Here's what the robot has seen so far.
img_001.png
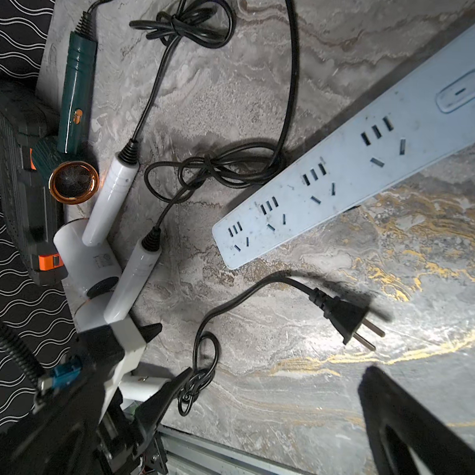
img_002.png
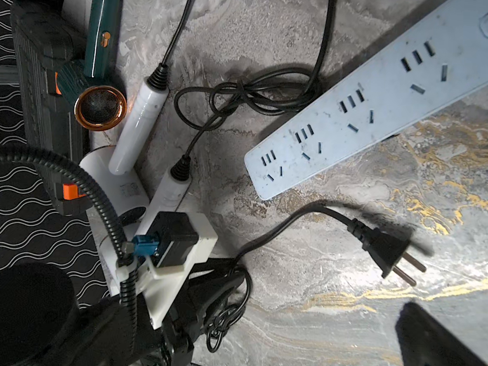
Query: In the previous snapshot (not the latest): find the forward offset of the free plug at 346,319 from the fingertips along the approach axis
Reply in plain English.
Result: 88 millimetres along the approach axis.
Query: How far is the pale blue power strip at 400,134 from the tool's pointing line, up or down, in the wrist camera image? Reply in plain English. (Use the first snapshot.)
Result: Roughly 68 millimetres up.
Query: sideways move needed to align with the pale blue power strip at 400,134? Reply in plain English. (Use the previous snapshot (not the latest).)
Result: It comes to 87 millimetres to the right.
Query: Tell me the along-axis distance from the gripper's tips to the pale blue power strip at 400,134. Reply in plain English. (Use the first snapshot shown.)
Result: It's 86 millimetres.
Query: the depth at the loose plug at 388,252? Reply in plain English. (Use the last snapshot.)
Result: It's 197 millimetres away.
